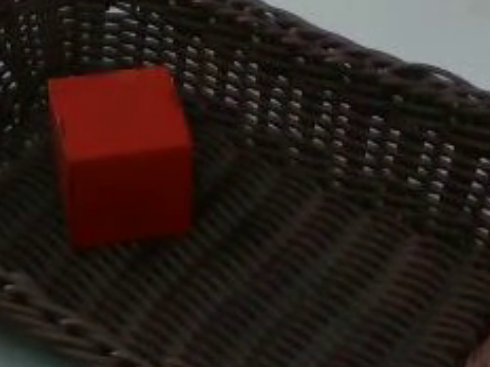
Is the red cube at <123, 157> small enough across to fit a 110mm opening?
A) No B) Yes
B
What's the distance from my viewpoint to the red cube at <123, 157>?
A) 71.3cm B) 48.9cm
B
